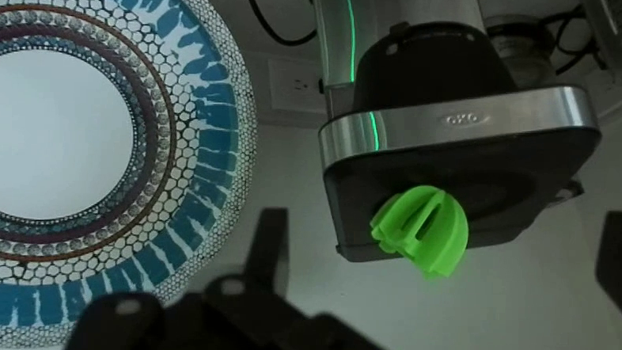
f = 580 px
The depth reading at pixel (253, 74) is 77.3cm.
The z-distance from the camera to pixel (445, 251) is 34.3cm.
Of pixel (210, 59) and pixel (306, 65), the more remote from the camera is pixel (306, 65).
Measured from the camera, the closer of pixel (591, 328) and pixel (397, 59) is pixel (397, 59).
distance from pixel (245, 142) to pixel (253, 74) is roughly 16.1cm
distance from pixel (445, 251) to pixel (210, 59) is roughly 38.0cm
